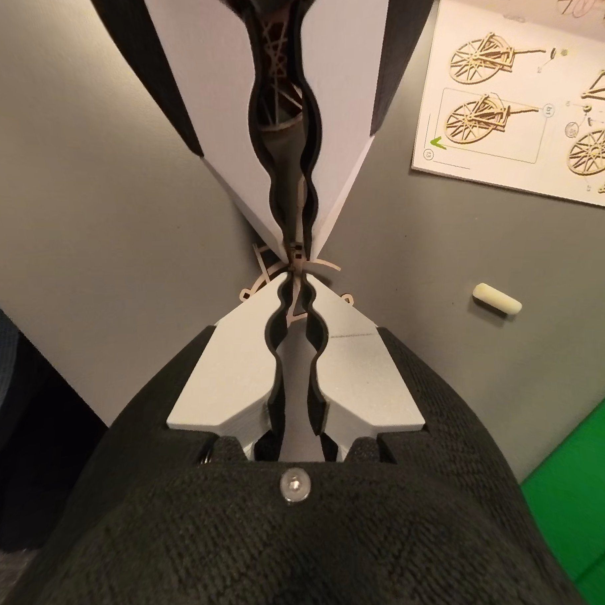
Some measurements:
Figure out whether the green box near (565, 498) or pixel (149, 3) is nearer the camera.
pixel (149, 3)
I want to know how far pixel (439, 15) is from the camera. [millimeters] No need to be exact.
around 144 mm
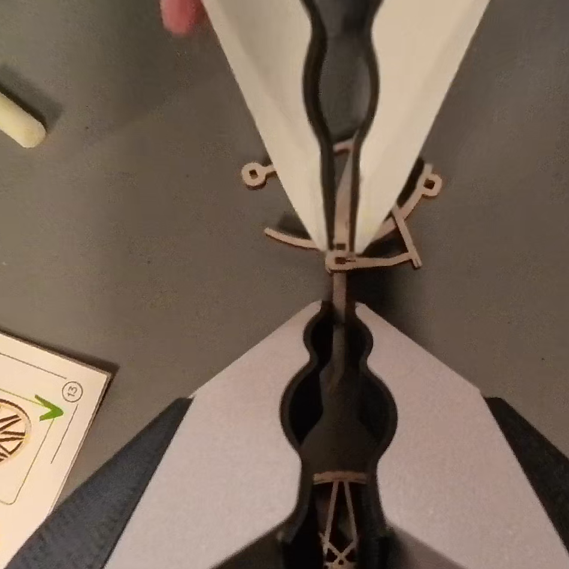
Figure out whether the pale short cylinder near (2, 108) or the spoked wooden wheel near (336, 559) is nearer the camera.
the spoked wooden wheel
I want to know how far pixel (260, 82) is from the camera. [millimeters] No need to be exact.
around 115 mm
